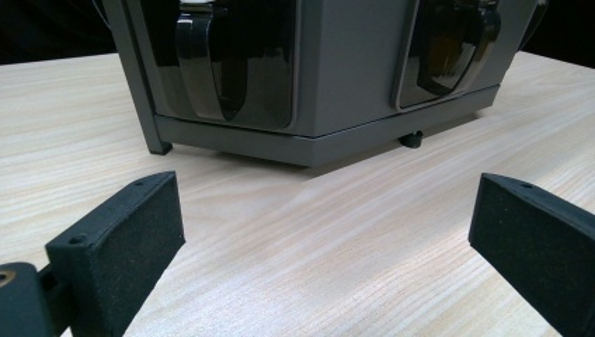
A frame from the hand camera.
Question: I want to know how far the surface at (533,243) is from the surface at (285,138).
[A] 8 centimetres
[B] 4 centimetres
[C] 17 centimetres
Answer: C

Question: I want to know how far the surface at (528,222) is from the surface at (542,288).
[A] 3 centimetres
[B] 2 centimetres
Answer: B

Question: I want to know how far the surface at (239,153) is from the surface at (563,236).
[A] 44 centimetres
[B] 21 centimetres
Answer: B

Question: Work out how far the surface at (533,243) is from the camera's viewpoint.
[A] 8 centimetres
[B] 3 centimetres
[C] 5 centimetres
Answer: A

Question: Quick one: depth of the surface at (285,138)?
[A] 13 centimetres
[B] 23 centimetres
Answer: B

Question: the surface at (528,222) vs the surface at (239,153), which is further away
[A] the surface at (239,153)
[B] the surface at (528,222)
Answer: A

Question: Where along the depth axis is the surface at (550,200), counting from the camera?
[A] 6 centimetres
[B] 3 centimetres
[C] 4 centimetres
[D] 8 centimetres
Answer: D

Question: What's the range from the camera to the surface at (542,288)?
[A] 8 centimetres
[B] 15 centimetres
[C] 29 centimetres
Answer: A

